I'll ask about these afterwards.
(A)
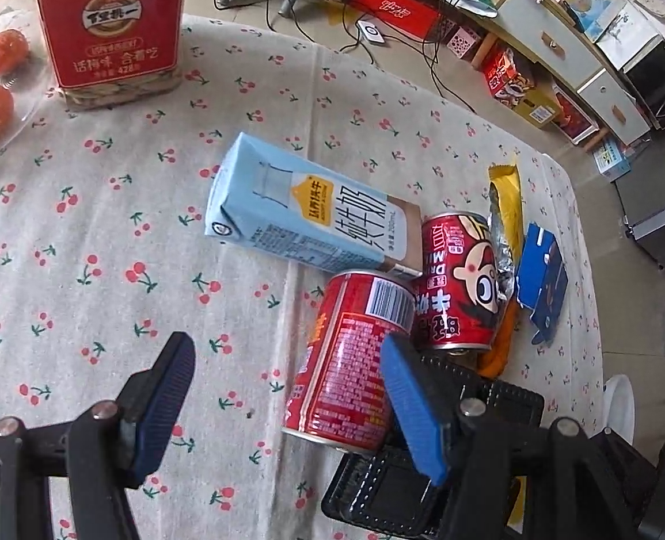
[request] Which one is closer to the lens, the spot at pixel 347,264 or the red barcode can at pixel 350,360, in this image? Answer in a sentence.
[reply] The red barcode can at pixel 350,360 is nearer the lens.
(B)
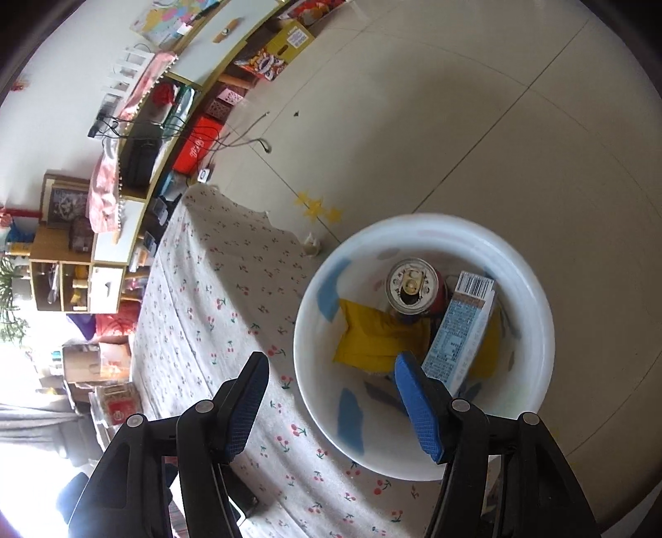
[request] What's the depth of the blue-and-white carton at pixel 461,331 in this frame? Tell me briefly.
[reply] 0.181 m or so.
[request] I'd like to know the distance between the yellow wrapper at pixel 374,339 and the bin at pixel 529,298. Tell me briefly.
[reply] Approximately 0.124 m.
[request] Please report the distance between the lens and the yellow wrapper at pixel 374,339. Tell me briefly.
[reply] Roughly 0.204 m.
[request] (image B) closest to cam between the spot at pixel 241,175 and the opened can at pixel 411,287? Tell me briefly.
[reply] The opened can at pixel 411,287 is nearer.
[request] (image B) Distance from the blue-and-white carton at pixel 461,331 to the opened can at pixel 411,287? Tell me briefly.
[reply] ~0.056 m
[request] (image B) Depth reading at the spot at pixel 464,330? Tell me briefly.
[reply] Looks like 0.180 m.
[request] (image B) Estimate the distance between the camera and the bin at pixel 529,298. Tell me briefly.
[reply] It's about 0.117 m away.
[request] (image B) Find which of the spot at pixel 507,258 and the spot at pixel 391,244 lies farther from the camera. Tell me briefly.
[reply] The spot at pixel 391,244, by depth.
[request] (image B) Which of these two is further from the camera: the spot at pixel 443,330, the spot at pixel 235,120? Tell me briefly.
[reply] That's the spot at pixel 235,120.
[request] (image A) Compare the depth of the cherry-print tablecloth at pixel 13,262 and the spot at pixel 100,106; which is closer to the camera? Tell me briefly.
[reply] The cherry-print tablecloth at pixel 13,262, it seems.
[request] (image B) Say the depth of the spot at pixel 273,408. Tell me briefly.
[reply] The spot at pixel 273,408 sits about 0.201 m away.
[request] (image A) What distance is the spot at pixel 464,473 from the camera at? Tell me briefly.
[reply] Maybe 0.060 m.
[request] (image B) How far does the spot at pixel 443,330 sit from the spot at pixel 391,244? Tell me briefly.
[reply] I get 0.079 m.
